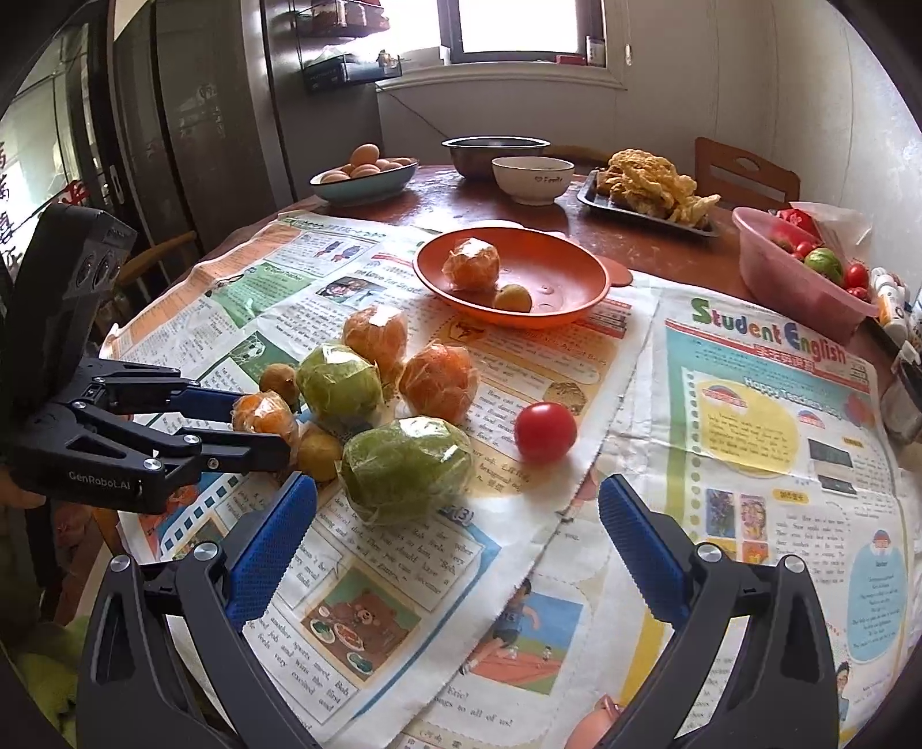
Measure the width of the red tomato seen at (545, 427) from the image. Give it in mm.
29 mm
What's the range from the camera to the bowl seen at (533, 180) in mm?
391 mm
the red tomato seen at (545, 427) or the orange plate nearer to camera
the red tomato
